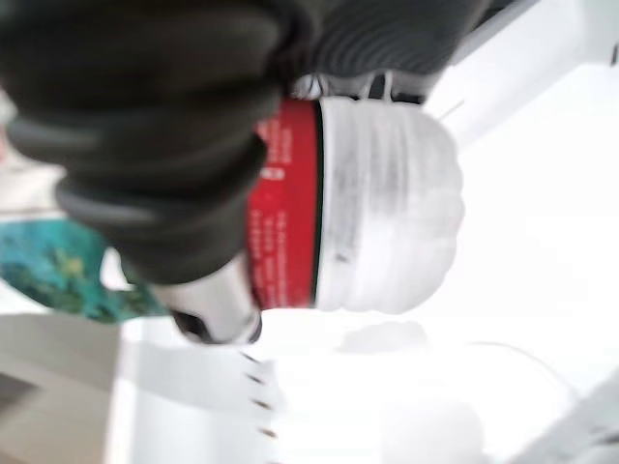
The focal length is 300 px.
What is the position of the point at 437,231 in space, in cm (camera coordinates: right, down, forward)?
(4.0, -0.4, 8.7)

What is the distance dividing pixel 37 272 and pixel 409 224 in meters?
0.110

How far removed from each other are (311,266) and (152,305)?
51mm

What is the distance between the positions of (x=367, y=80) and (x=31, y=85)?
0.072 meters

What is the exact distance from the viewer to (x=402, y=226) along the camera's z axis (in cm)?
8.5

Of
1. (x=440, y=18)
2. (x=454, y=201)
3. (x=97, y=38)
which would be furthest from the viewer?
(x=454, y=201)

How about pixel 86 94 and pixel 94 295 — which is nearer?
pixel 86 94

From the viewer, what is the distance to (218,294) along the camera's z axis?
81mm

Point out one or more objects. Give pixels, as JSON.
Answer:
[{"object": "red label band", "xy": [285, 204]}]

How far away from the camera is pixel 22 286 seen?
0.094 m

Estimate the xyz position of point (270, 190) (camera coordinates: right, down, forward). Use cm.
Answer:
(-0.6, -1.5, 8.1)

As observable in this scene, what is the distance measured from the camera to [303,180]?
8.1 cm

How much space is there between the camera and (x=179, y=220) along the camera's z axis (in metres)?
0.058

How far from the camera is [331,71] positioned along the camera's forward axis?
74mm

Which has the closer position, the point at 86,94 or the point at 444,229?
the point at 86,94

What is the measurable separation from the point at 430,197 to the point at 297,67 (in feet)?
0.157

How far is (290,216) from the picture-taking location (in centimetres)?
8.3

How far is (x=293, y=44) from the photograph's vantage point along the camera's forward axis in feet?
0.205
